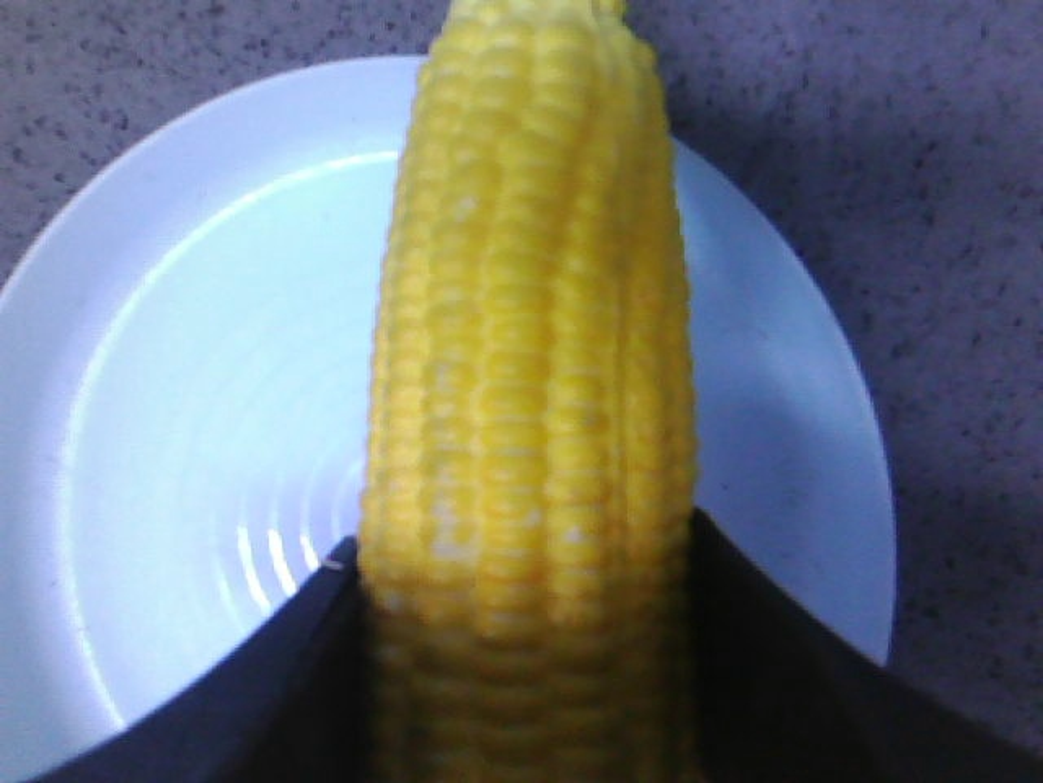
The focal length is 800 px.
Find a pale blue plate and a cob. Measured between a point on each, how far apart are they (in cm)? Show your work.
Pale blue plate: at (181, 374), depth ~ 17.8 cm
Cob: at (532, 408), depth ~ 9.1 cm
Gap in the image plane ~ 7.6 cm
Depth gap = 17.8 - 9.1 = 8.7 cm
Straight-line distance = sqrt(gap in the image plane**2 + depth gap**2) = sqrt(7.6**2 + 8.7**2) = 11.6 cm
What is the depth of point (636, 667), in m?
0.078
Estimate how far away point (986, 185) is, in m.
0.162
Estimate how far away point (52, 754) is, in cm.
16.0
